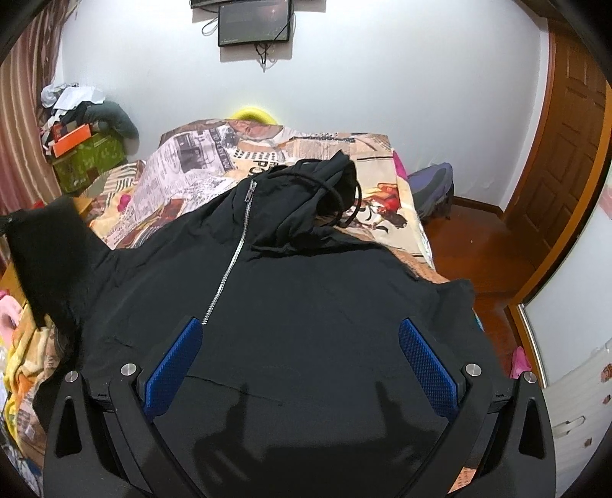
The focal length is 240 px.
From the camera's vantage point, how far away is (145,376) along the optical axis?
61mm

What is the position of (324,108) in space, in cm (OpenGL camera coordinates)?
(15.1, 84.8, -119.4)

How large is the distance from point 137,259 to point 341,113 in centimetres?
132.7

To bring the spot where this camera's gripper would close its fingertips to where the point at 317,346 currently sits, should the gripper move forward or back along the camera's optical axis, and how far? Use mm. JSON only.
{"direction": "forward", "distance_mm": 74}

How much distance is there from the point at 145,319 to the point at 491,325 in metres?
1.307

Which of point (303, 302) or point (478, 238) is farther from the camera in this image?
point (478, 238)

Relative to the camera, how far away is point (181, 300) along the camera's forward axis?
0.262m

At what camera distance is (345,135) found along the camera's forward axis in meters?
0.679

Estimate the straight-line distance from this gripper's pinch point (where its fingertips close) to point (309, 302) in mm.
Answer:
117

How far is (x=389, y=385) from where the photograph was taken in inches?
6.45

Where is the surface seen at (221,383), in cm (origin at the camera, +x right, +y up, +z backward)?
(-6.8, -11.4, -17.7)

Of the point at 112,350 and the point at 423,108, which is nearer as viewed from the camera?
the point at 112,350

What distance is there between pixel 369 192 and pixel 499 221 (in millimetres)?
1845

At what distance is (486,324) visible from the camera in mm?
832

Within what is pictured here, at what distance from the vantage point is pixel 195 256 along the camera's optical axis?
0.308 m

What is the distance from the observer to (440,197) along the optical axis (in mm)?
1206

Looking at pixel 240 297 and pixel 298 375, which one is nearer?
pixel 298 375

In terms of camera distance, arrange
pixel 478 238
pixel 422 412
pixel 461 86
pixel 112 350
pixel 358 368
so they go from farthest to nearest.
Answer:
pixel 478 238 > pixel 461 86 > pixel 112 350 > pixel 358 368 > pixel 422 412

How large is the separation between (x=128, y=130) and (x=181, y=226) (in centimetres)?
148.7

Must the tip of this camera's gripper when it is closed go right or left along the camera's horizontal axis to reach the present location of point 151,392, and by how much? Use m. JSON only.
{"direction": "left", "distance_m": 0.051}

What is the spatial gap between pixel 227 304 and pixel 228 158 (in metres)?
0.475

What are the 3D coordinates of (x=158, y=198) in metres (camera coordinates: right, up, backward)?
(-0.341, 0.134, -0.491)

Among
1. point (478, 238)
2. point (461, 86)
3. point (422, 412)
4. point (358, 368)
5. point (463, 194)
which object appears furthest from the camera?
point (463, 194)

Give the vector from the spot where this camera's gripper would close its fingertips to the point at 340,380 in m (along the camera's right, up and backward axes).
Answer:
(0.034, -0.069, -0.045)

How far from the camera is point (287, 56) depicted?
960 mm

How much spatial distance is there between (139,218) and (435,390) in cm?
62.0

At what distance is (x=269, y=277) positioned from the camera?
0.277 meters
